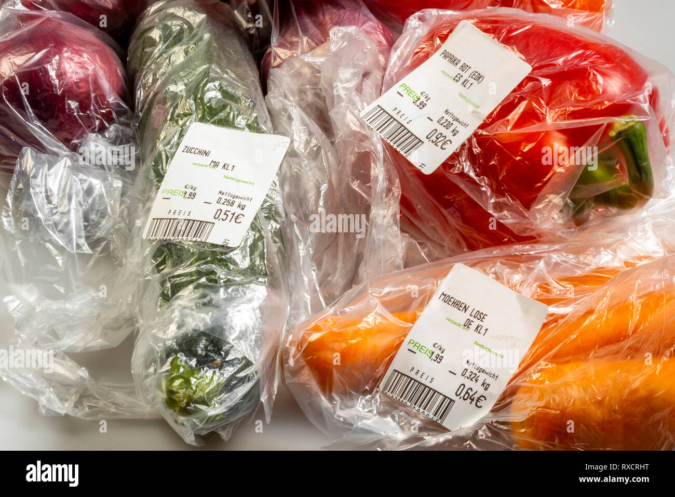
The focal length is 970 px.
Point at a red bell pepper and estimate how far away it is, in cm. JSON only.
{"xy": [528, 136], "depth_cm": 37.5}
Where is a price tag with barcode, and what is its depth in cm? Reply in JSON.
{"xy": [446, 96], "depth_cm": 39.0}
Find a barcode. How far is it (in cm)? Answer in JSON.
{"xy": [418, 395], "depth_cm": 35.5}
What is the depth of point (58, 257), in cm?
40.1
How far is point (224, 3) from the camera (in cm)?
46.1
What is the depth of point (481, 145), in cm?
38.1
